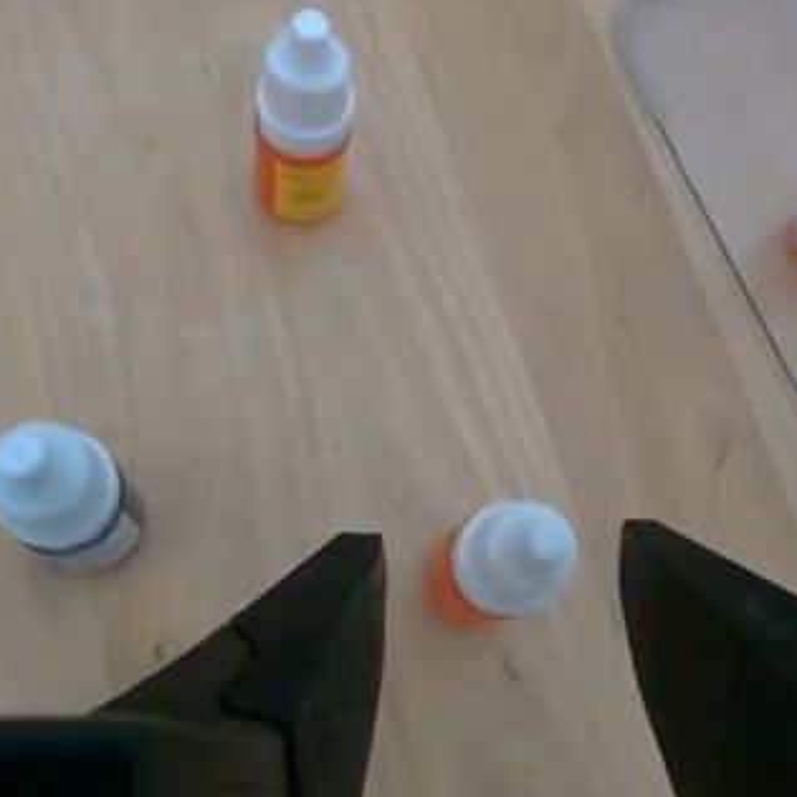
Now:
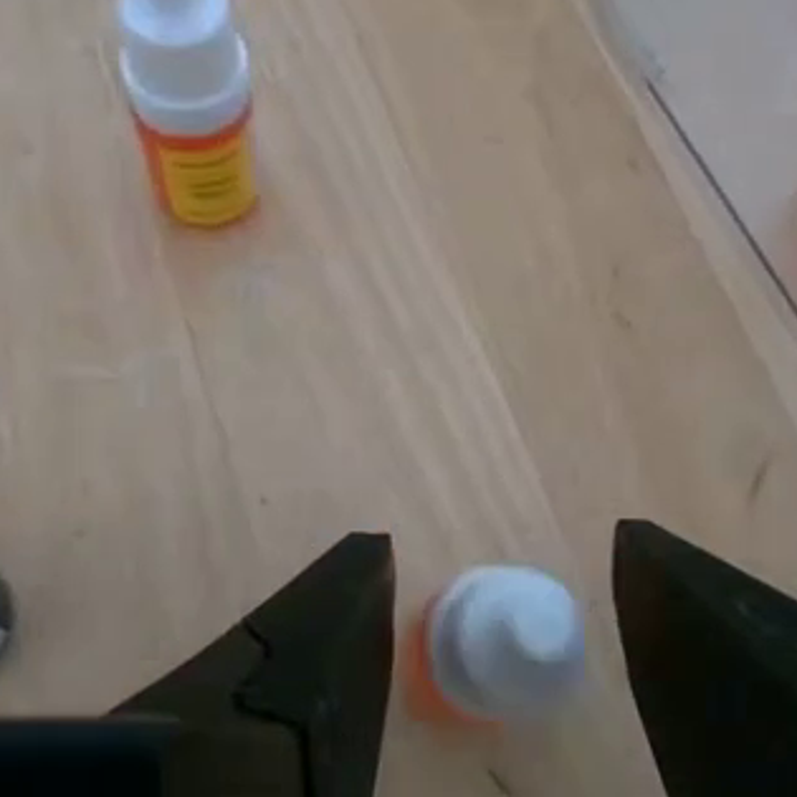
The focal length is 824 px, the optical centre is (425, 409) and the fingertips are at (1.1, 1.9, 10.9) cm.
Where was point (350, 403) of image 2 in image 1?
[405, 370]
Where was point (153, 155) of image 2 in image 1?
[266, 166]
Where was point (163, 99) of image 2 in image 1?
[285, 127]
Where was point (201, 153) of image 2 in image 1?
[307, 169]
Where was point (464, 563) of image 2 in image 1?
[488, 498]
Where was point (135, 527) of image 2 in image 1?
[237, 461]
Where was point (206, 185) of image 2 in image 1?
[305, 193]
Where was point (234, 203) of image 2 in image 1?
[322, 207]
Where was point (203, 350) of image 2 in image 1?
[292, 321]
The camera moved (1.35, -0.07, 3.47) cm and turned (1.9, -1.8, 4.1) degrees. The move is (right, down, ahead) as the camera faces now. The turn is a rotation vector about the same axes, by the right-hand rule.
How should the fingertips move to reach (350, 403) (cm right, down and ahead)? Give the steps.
In image 1: (405, 370)
Lens distortion: small
Corrected for the turn = (405, 370) rotated by (-1.9, 1.8, -4.1) degrees = (429, 398)
Disparity in x = 429 − 350 = 79 px
Pixels from centre = 429 − 425 = 4 px
Depth = (focal length × move right − pixels from centre × move ahead) / disparity = (824 × 1.35 − 4 × 3.47) / 79 = (1112.4 − 13.88) / 79 = 1098.52 / 79 = 13.9 cm
Right of the camera = (x − centre x) × depth / focal length = (350 − 425) × 13.9 / 824 = -1.3 cm
Down from the camera = (y − centre y) × depth / focal length = (403 − 409) × 13.9 / 824 = -0.1 cm
From the fingertips = (right, down, depth) − fingertips = (-1.3, -0.1, 13.9) − (1.1, 1.9, 10.9) = (-2.4, -2.0, 3.0) cm
Between the fingers? no
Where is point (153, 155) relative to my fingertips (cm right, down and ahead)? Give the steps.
In image 1: (266, 166)
Lens distortion: small
Corrected for the turn = (266, 166) rotated by (-1.9, 1.8, -4.1) degrees = (278, 208)
Disparity in x = 278 − 153 = 125 px
Pixels from centre = 278 − 425 = -147 px
Depth = (focal length × move right − pixels from centre × move ahead) / disparity = (824 × 1.35 − (-147) × 3.47) / 125 = (1112.4 − (-510.09)) / 125 = 1622.49 / 125 = 13.0 cm
Right of the camera = (x − centre x) × depth / focal length = (153 − 425) × 13.0 / 824 = -4.3 cm
Down from the camera = (y − centre y) × depth / focal length = (155 − 409) × 13.0 / 824 = -4.0 cm
From the fingertips = (right, down, depth) − fingertips = (-4.3, -4.0, 13.0) − (1.1, 1.9, 10.9) = (-5.4, -5.9, 2.1) cm
Between the fingers? no
